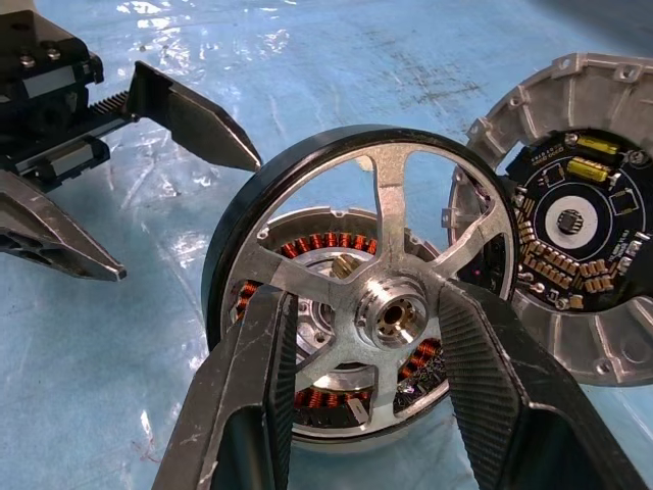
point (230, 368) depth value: 6.6 cm
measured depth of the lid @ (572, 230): 12.4 cm
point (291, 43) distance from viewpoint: 32.9 cm
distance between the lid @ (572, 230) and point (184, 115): 16.1 cm
